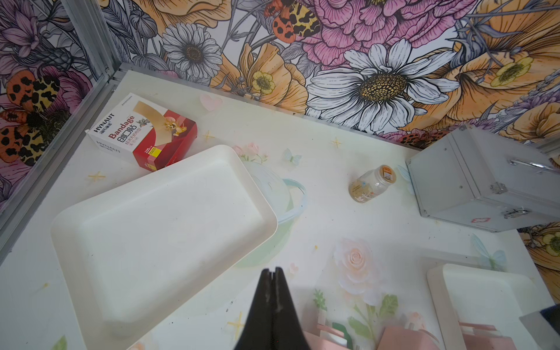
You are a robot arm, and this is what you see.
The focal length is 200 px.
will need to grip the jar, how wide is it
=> Around 5.0 centimetres, I'd say.
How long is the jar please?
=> Approximately 10.2 centimetres.
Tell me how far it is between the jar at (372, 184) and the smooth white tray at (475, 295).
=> I get 33.5 centimetres.
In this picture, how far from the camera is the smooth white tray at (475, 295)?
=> Somewhere near 43.3 centimetres.
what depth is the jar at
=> About 40.9 centimetres from the camera.
